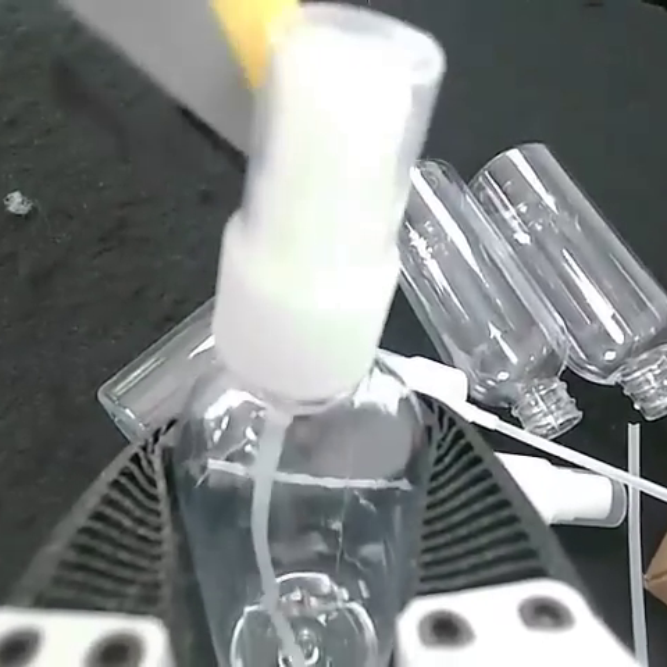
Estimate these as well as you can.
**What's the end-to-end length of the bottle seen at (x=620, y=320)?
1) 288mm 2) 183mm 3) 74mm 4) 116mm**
4

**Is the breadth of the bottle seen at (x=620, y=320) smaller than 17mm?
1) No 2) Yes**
1

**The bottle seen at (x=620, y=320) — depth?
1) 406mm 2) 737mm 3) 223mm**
3

